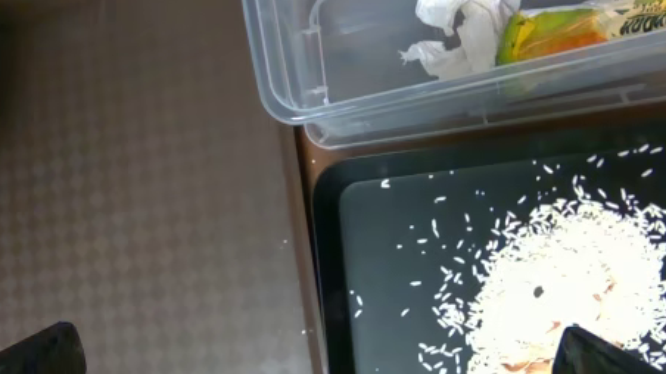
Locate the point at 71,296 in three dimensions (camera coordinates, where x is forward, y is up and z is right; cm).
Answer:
(36.0, -8.5, -20.3)

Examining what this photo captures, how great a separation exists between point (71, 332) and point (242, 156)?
0.261 meters

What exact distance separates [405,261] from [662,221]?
0.153 metres

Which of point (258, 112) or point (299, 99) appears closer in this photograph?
point (299, 99)

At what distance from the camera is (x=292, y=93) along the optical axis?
254 mm

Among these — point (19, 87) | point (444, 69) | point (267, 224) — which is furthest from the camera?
point (19, 87)

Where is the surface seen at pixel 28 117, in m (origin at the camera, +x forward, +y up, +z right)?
(0.390, 0.059, -0.256)

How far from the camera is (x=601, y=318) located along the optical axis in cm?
29.0

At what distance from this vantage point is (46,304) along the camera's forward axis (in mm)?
364

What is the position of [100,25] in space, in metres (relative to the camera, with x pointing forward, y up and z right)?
(0.388, 0.134, -0.192)

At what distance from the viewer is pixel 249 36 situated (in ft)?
0.828

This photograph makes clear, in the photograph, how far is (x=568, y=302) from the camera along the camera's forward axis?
29.4 cm

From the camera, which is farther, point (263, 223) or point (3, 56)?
point (3, 56)

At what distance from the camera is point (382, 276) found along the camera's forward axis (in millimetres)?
318

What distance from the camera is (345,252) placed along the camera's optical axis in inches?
12.76

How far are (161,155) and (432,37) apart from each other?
0.216 m

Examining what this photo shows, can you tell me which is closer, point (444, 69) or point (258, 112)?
point (444, 69)

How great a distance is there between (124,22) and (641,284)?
413mm

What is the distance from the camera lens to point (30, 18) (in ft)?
1.323

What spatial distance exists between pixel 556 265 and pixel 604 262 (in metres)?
0.027

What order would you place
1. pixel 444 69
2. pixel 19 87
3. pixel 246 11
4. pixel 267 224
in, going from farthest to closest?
pixel 19 87 > pixel 267 224 > pixel 444 69 > pixel 246 11

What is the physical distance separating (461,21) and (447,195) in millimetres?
111

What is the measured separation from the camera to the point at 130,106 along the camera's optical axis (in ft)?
1.221
